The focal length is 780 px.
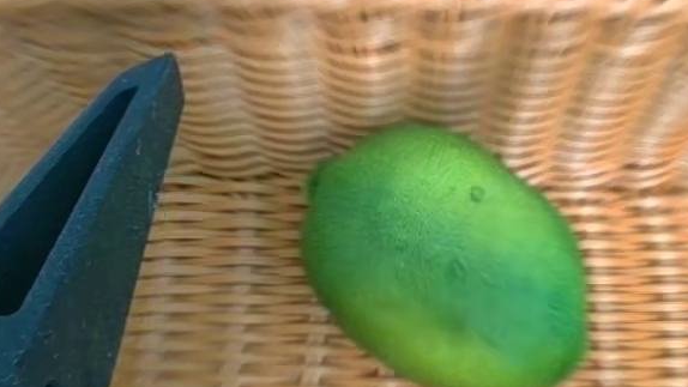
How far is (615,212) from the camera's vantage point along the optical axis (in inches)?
10.19

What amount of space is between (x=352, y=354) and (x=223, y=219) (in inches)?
2.33

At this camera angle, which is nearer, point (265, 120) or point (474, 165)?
point (474, 165)

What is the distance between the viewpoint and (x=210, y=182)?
26.0 cm

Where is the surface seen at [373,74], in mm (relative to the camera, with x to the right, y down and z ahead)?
(8, -33, 214)

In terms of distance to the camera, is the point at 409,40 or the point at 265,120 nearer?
the point at 409,40

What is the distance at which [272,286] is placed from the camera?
0.827 feet

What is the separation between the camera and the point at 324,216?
0.654ft

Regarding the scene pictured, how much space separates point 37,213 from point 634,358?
20.7cm

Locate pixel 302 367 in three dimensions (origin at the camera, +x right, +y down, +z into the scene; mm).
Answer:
(-12, 53, 246)

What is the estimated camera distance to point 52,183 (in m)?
0.096

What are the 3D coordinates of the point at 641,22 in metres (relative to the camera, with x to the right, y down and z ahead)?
(0.078, -0.045, 0.194)

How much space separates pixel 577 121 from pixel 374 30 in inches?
3.01

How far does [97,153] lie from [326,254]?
10.1 cm

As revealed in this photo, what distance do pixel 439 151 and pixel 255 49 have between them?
0.181ft

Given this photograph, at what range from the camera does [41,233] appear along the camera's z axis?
0.304ft

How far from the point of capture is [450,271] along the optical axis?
0.618ft

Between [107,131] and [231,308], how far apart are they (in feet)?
0.493

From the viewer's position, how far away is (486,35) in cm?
20.1

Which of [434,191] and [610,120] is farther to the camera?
[610,120]

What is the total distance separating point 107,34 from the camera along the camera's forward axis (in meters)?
0.198
